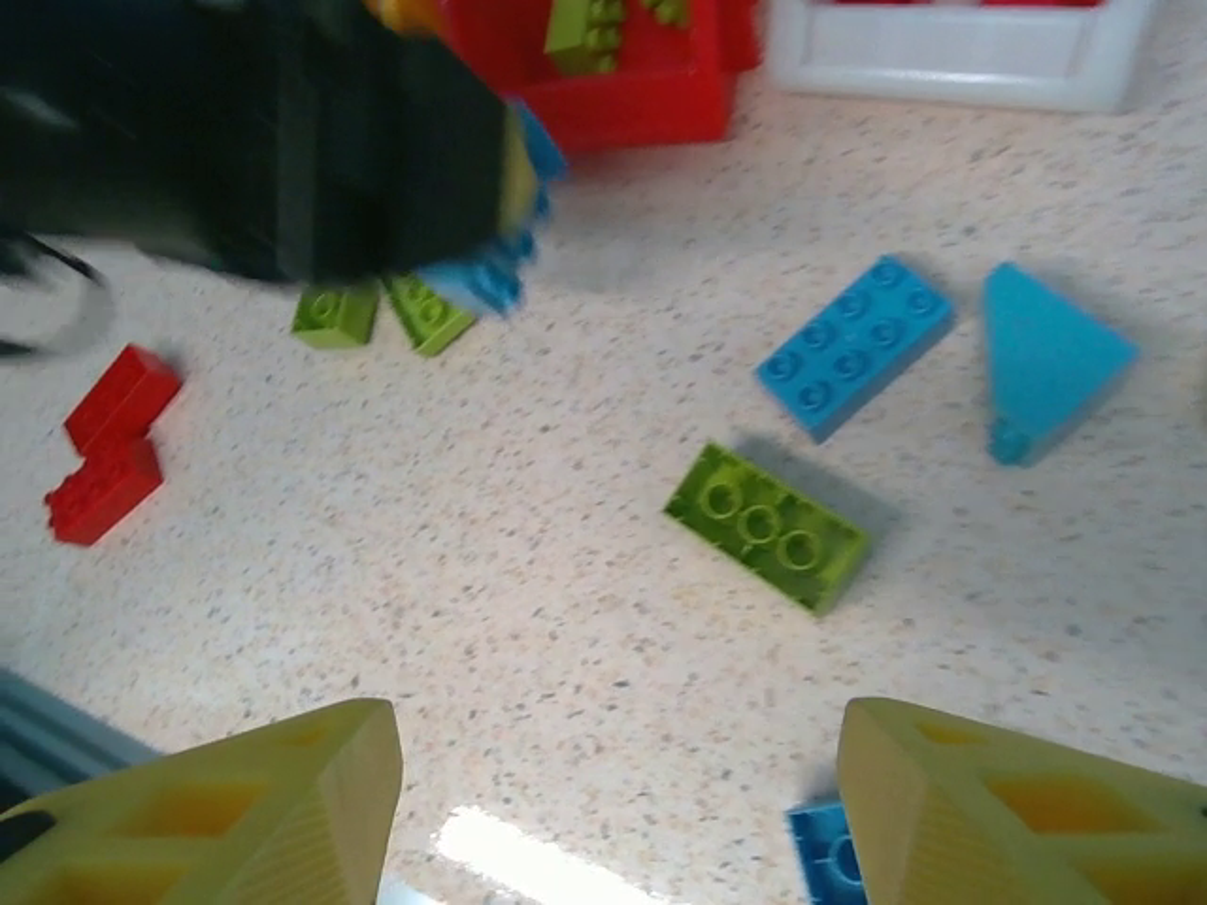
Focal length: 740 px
width of the lime green brick at pixel (806, 551)?
(A) 7.0 centimeters
(B) 4.6 centimeters
(C) 3.0 centimeters
(C) 3.0 centimeters
Please estimate the real-world length of the lime green brick at pixel (806, 551), taking its longest visible dimension.
(A) 15.9 centimeters
(B) 10.2 centimeters
(C) 6.5 centimeters
(C) 6.5 centimeters
Is the red plastic brick at pixel (140, 385) more than 8 centimeters in width?
(A) Yes
(B) No
(B) No
The light blue brick at pixel (881, 325) length?
(A) 10.1 centimeters
(B) 26.9 centimeters
(C) 6.2 centimeters
(D) 16.5 centimeters
(C) 6.2 centimeters
Could you tell me the width of the light blue brick at pixel (881, 325)?
(A) 8.1 centimeters
(B) 12.7 centimeters
(C) 5.2 centimeters
(D) 3.4 centimeters
(D) 3.4 centimeters
Work out how long the red plastic brick at pixel (140, 385) is.
(A) 3.7 centimeters
(B) 6.8 centimeters
(B) 6.8 centimeters
Checking: how far is the red plastic brick at pixel (140, 385) from my camera right now?
(A) 176.3 centimeters
(B) 40.4 centimeters
(C) 84.4 centimeters
(B) 40.4 centimeters
